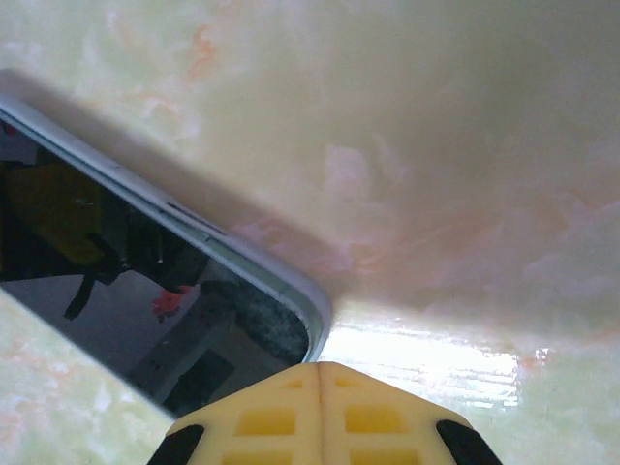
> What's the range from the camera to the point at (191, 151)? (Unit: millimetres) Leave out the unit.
122
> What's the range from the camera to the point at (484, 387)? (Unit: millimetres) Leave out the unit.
110
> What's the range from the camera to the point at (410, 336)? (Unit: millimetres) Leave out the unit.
114
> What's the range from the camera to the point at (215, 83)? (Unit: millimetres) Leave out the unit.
114
